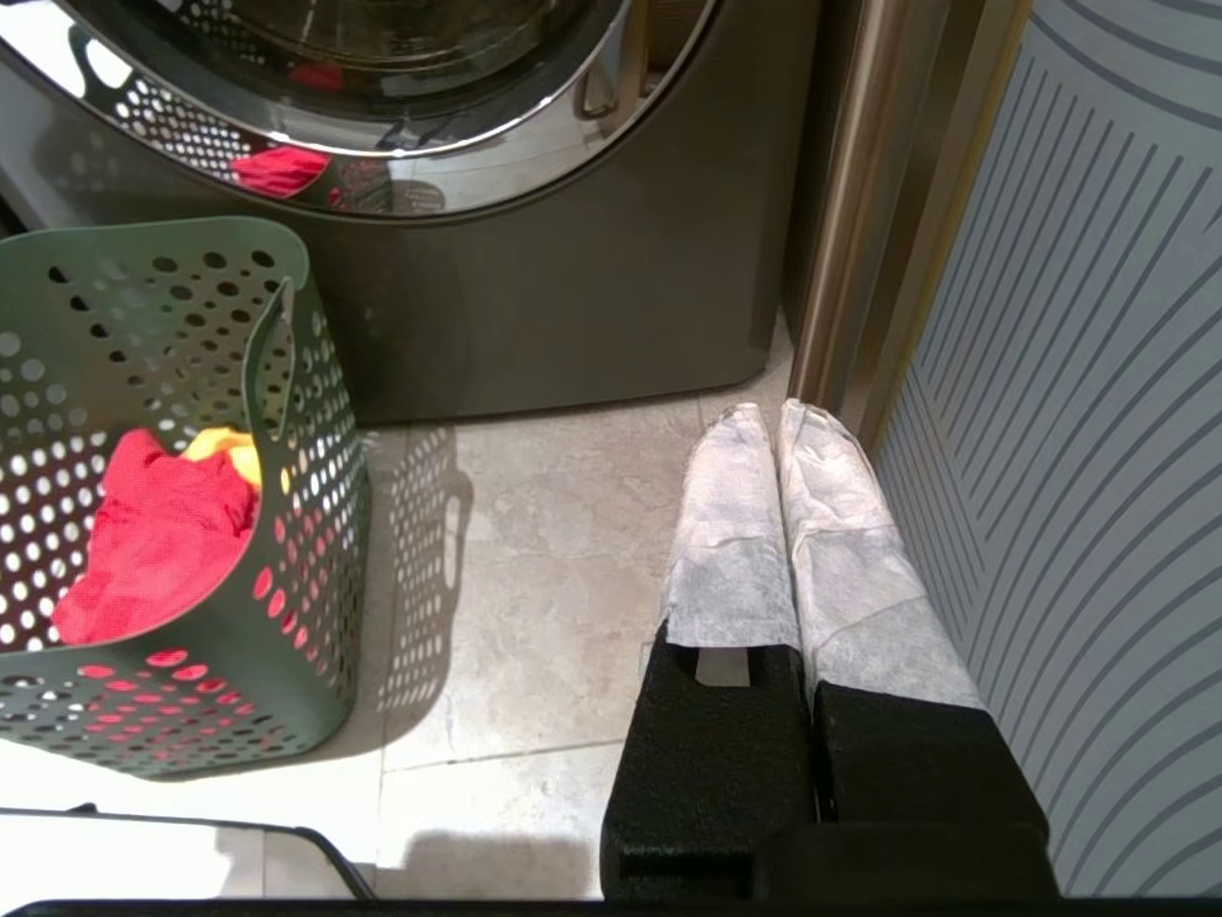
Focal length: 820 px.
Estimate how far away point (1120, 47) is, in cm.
23.7
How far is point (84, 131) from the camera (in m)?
0.607
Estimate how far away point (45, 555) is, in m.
0.667
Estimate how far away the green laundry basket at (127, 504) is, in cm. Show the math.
Real size ~ 42.9 cm
Endpoints: (127, 226), (127, 771)
Apparent size = 771 - 226 = 545 px
Distance = focal length * real size / apparent size = 820 * 42.9 / 545 = 64.5 cm
